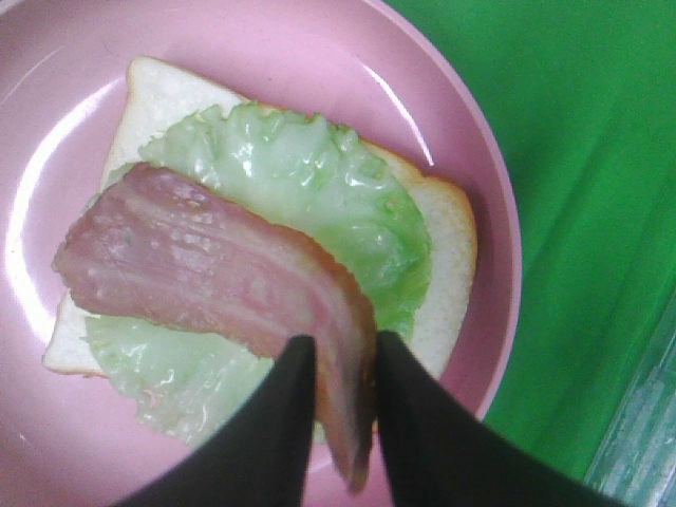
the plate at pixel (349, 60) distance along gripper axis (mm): 93
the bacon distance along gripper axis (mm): 26
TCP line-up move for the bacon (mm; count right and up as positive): [-45, 19]
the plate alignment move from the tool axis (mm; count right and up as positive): [5, 63]
